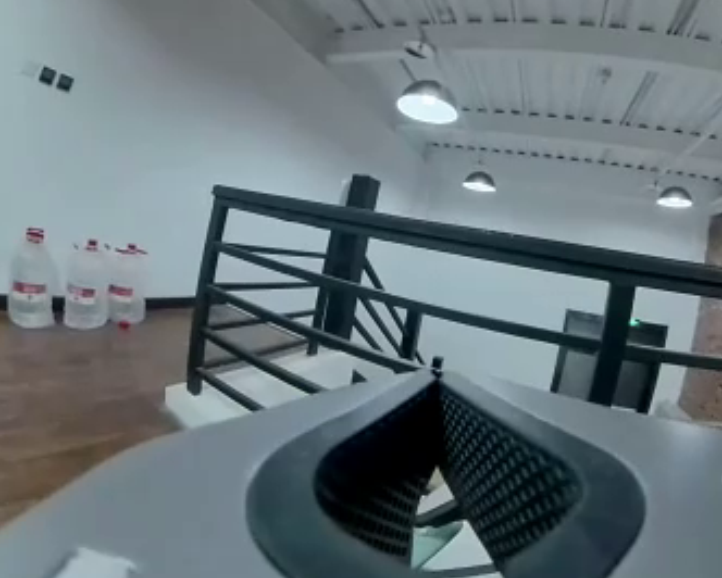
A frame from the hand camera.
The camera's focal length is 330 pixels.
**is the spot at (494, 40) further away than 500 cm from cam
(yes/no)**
No.

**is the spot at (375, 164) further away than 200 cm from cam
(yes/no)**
Yes.

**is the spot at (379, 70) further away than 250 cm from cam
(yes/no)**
Yes.

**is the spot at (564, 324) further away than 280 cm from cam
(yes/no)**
Yes.

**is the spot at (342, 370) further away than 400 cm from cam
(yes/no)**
No.

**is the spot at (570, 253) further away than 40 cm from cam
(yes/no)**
Yes.

